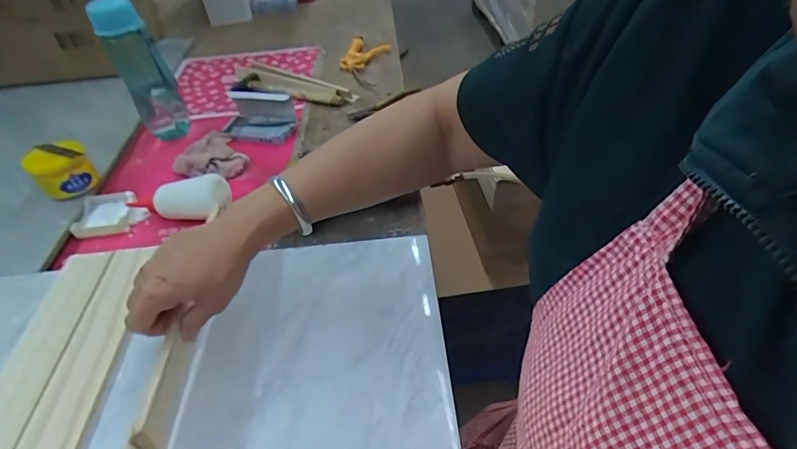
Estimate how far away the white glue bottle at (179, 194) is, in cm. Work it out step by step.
Edge pixels: (128, 205), (228, 183)
Physical size parallel to the image plane ≈ 15.1 cm
Size in the image = √((228 − 128)² + (205 − 183)²) = 102 px
Focal length ≈ 440 px
Depth = focal length × physical size ÷ size in the image = 440 × 15.1 ÷ 102 = 65.1 cm
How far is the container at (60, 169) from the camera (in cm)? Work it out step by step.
Edge pixels: (45, 143), (75, 198)
Physical size parallel to the image plane ≈ 9.6 cm
Size in the image = √((75 − 45)² + (198 − 143)²) = 63 px
Depth = focal length × physical size ÷ size in the image = 440 × 9.6 ÷ 63 = 67.0 cm
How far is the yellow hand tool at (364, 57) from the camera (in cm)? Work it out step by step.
Edge pixels: (343, 70), (387, 43)
Physical size parallel to the image plane ≈ 11.7 cm
Size in the image = √((387 − 343)² + (70 − 43)²) = 52 px
Depth = focal length × physical size ÷ size in the image = 440 × 11.7 ÷ 52 = 99.0 cm
